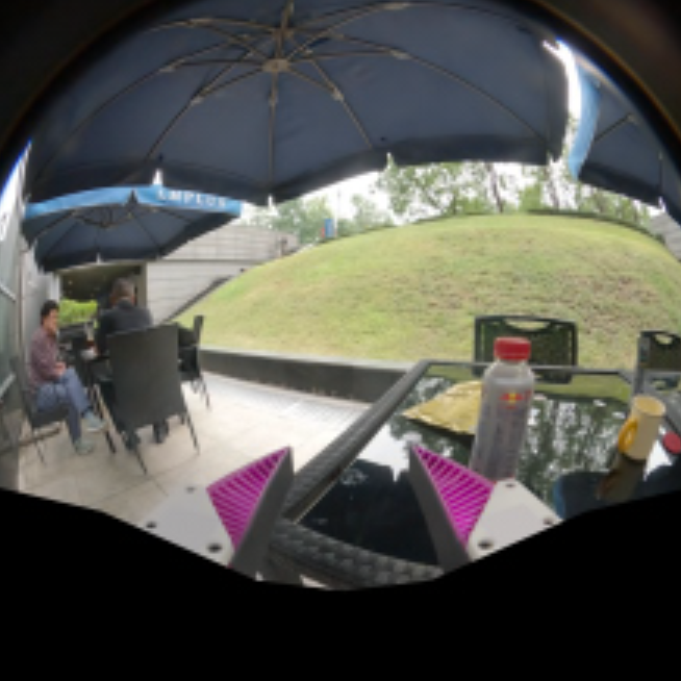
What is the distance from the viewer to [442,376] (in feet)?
2.358

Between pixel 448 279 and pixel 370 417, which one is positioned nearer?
pixel 370 417

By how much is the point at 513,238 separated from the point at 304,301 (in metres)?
3.921

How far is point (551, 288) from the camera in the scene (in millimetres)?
2843

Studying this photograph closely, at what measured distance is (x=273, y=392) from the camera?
2.769 metres

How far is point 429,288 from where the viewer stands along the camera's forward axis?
370.6 cm

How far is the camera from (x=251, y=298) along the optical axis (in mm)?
5582

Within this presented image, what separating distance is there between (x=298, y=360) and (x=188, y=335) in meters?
1.121

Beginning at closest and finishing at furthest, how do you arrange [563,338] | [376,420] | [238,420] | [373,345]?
1. [376,420]
2. [563,338]
3. [238,420]
4. [373,345]

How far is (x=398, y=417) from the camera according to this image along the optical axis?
491 mm

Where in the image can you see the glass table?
(370, 432)

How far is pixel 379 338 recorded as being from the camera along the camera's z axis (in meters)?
3.324

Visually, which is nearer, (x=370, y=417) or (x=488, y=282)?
(x=370, y=417)

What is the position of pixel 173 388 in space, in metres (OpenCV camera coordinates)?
(-0.995, 0.285, 1.388)

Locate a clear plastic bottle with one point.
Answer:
[504,410]

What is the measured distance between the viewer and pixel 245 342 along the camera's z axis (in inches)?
173.01

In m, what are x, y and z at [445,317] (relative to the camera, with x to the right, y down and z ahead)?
(1.294, -0.294, 3.209)

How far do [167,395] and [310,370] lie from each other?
1.484 m

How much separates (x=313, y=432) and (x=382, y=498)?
1.685 m
